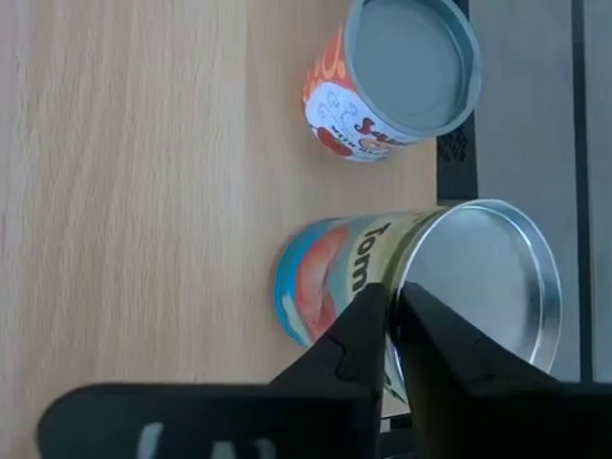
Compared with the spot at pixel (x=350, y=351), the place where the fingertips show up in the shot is higher.
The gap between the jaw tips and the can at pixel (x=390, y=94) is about 9.5 cm.
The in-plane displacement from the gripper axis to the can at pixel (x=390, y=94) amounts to 0.6 cm right and 4.9 cm up.
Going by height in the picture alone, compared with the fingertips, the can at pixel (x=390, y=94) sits higher.
